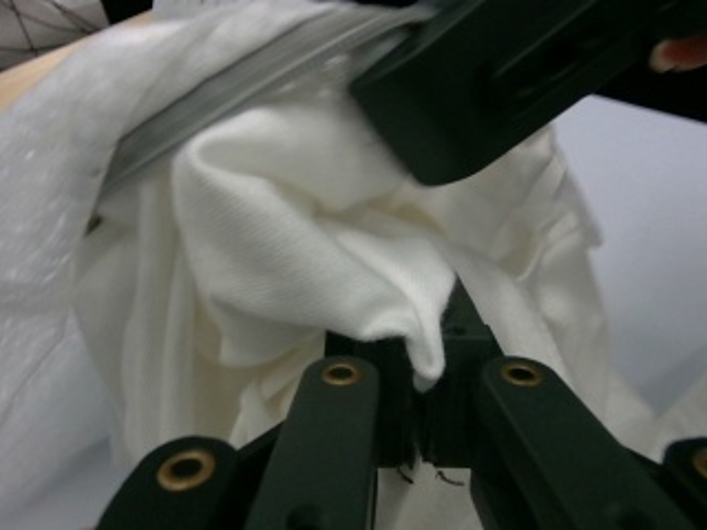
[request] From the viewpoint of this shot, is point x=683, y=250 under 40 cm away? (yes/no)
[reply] Yes.
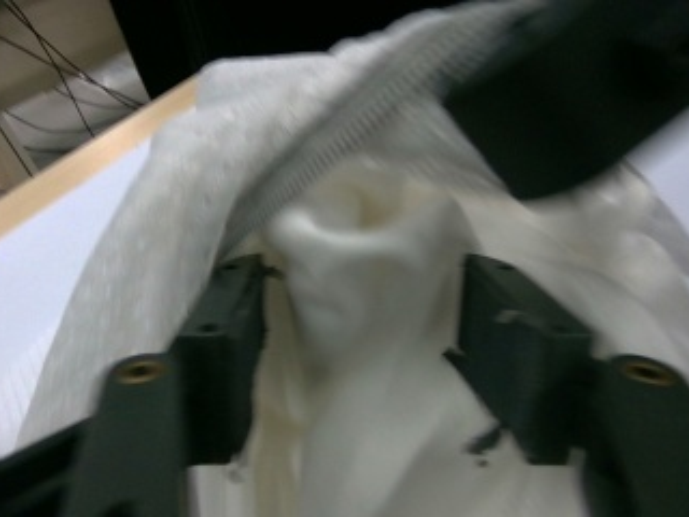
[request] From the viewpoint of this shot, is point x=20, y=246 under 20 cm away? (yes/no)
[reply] No.
